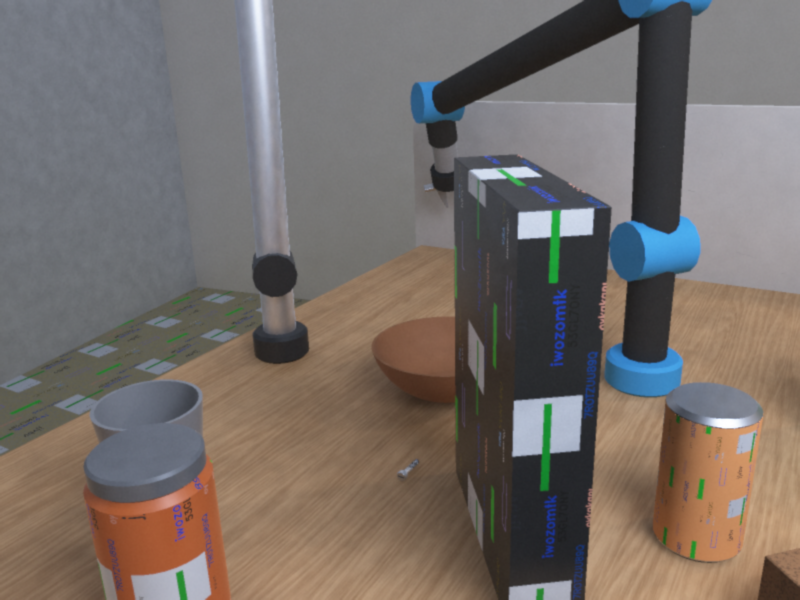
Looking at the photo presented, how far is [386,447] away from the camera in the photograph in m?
0.71

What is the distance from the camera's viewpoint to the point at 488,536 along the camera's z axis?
0.54m

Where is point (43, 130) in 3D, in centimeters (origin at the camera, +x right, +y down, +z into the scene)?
(-143.7, -68.3, 292.2)

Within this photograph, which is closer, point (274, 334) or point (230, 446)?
point (230, 446)

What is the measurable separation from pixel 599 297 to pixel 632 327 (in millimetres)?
403

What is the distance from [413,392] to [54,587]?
14.73 inches

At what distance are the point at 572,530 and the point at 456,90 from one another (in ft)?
2.40

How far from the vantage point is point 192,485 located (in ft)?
1.48

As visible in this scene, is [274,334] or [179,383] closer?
[179,383]

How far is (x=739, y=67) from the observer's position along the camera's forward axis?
8.607ft

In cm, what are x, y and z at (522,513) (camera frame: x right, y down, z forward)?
(7.7, 13.5, 45.8)

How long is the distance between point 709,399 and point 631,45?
2518 millimetres

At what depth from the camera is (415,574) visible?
1.784ft

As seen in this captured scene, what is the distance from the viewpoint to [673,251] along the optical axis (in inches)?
29.33

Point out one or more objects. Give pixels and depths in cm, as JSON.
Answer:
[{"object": "can", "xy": [706, 470], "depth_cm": 51.6}, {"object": "jar", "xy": [156, 515], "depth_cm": 43.4}]

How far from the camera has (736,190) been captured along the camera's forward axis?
1083mm

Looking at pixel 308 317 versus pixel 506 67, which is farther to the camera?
pixel 308 317

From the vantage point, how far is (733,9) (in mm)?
2572
